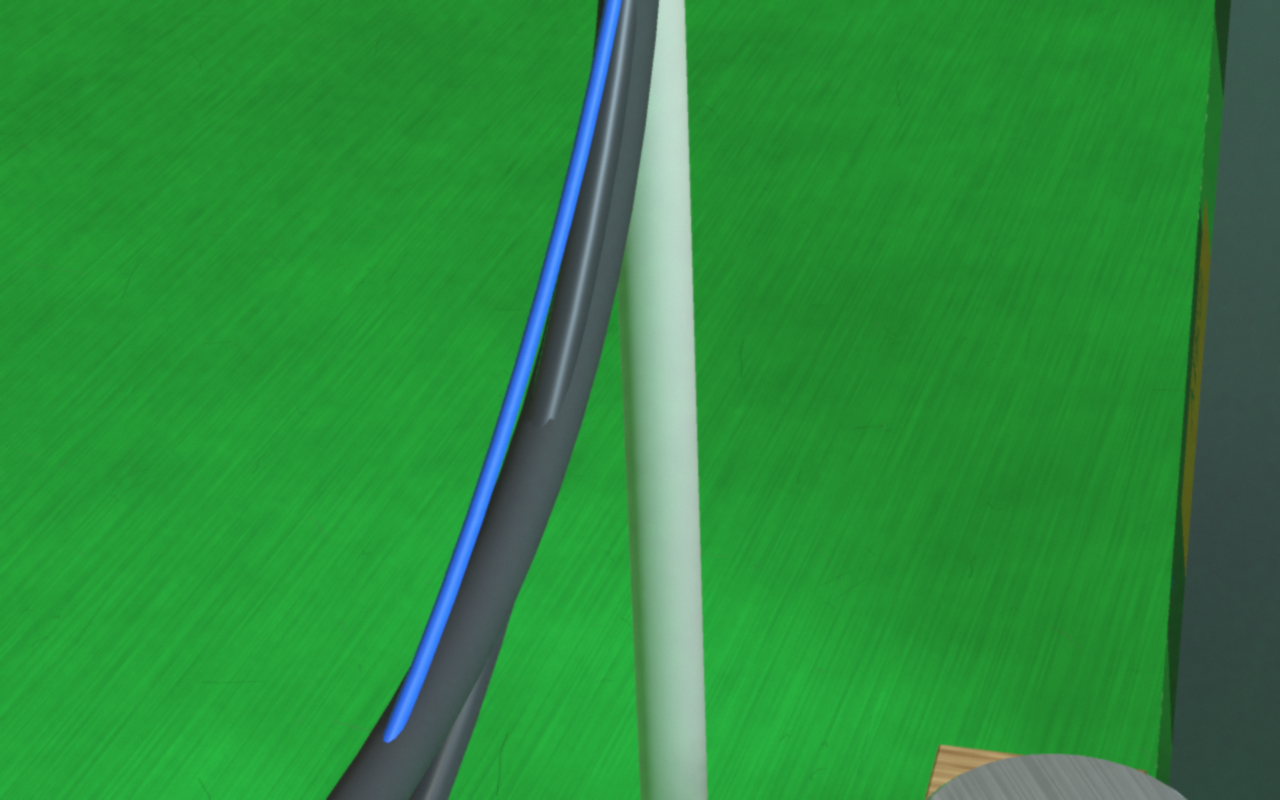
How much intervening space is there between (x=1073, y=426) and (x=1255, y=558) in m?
0.307

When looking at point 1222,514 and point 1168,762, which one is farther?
point 1168,762

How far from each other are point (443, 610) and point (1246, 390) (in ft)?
0.728

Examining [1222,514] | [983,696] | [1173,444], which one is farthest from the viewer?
[1173,444]

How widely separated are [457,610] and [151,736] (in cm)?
31.8

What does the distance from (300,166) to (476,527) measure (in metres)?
0.681

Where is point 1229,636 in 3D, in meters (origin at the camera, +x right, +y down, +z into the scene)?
(0.149, 0.060, 0.673)

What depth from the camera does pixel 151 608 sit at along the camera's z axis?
884 mm

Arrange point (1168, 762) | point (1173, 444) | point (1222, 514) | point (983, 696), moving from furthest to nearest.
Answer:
point (1173, 444)
point (983, 696)
point (1168, 762)
point (1222, 514)

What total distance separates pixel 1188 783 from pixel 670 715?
0.141 metres

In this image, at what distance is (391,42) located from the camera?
131.3 cm

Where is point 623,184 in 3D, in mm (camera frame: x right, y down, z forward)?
(-4, -46, 573)

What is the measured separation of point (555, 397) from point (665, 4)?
9.0 cm

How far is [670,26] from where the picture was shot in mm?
580

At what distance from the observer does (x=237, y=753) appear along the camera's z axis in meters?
0.814

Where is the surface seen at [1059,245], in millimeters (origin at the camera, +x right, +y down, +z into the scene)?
(173, -64, 1093)

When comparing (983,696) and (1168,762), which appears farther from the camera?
(983,696)

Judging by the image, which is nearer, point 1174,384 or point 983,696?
point 983,696

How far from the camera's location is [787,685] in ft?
2.736

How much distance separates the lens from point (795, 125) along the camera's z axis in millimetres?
1208

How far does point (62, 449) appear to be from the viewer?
38.49 inches

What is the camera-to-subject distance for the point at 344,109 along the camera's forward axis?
4.075 feet

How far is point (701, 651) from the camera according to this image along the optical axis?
0.667 metres
